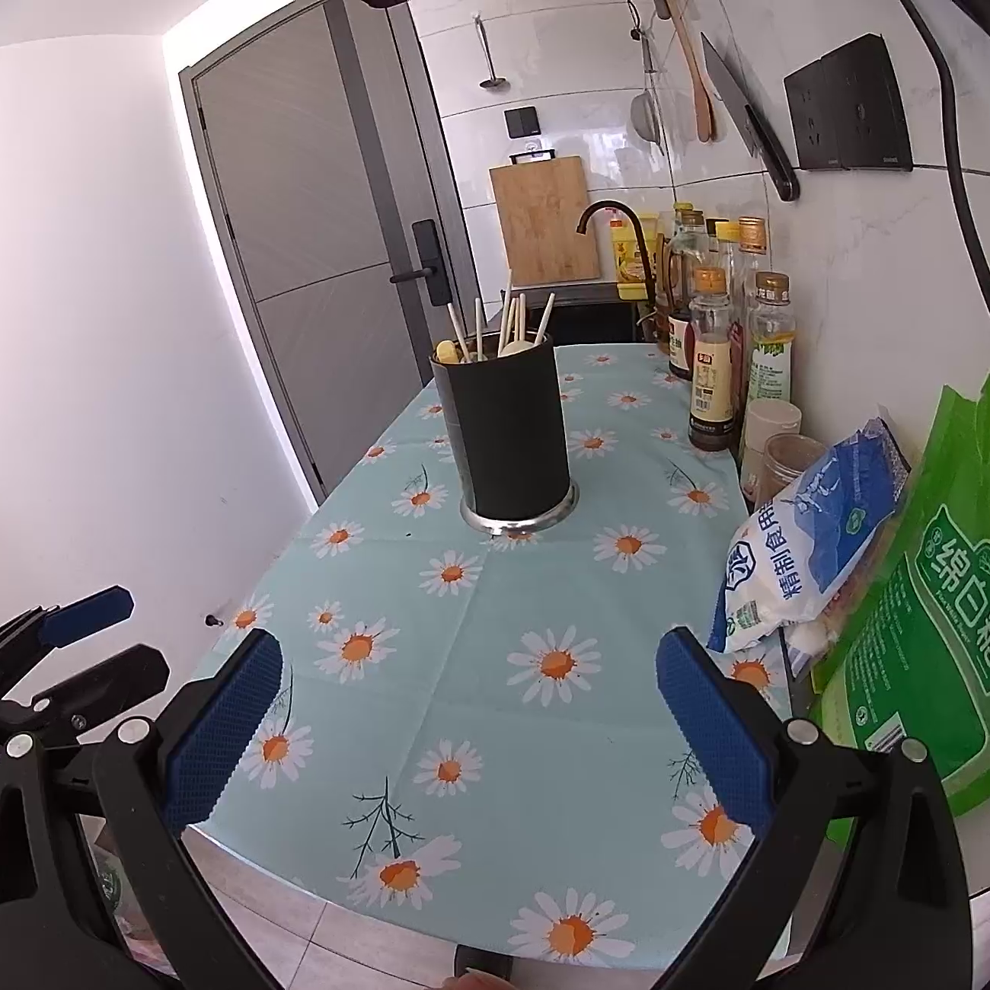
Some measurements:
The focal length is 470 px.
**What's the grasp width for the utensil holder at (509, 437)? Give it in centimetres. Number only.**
10.2

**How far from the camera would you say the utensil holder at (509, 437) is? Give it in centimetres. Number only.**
38.6

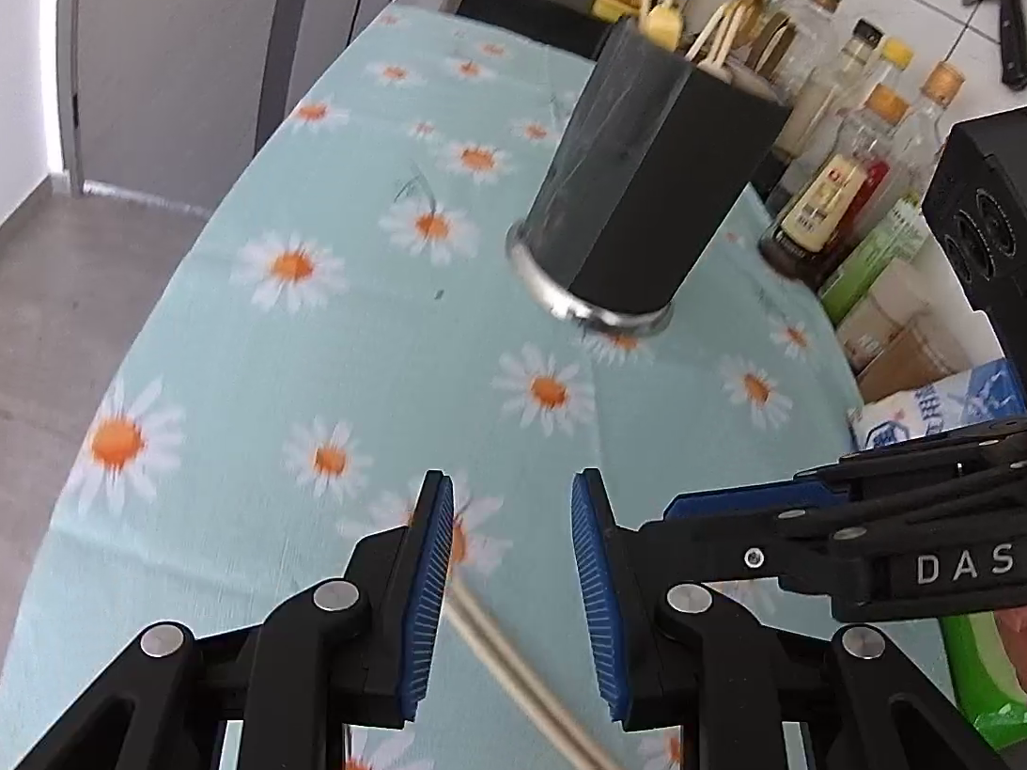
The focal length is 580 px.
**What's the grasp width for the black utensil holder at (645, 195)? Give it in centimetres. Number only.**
9.9

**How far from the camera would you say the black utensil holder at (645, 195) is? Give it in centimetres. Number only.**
28.7

